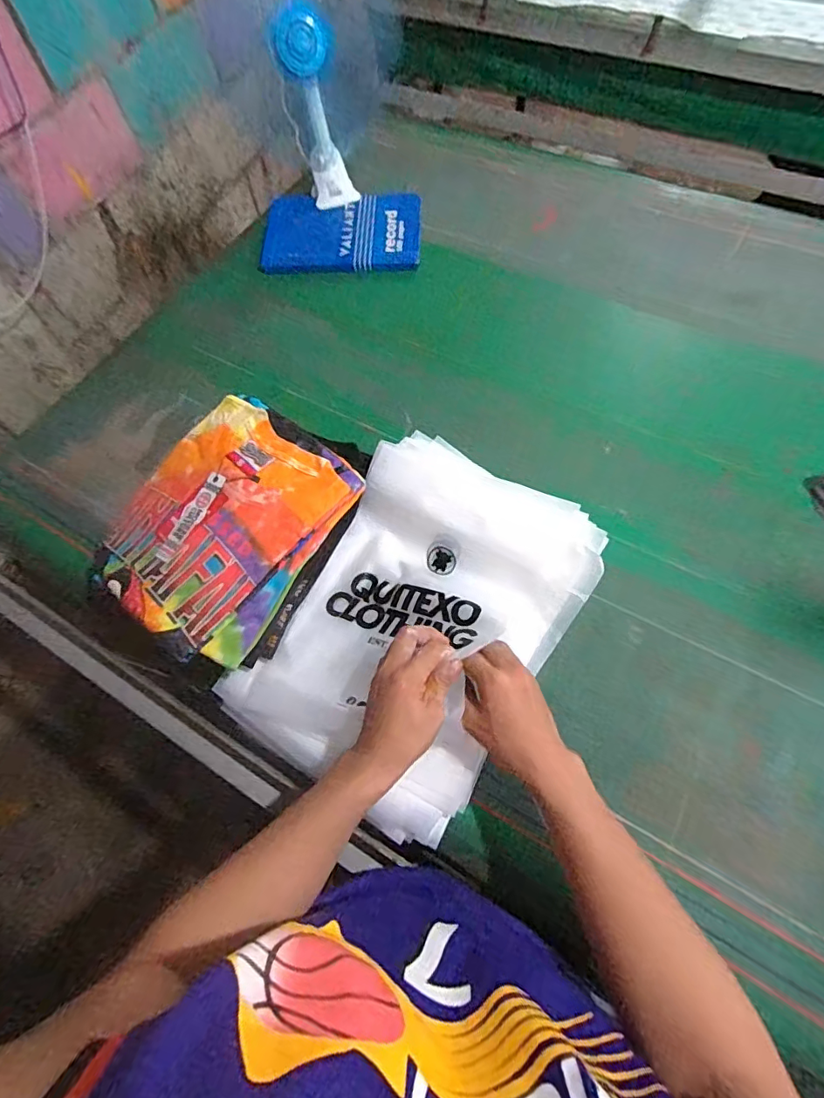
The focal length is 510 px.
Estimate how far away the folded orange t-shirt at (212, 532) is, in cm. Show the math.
Edges: (295, 425), (150, 633)
True size ≈ 29.6 cm
Size in pixels = √((295 − 150)² + (633 − 425)²) = 254 px
Depth = focal length × true size / size in pixels = 510 × 29.6 / 254 = 59.4 cm
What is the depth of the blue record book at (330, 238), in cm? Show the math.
Edges: (263, 236), (421, 233)
True size ≈ 29.2 cm
Size in pixels = √((421 − 263)² + (236 − 233)²) = 158 px
Depth = focal length × true size / size in pixels = 510 × 29.2 / 158 = 94.3 cm
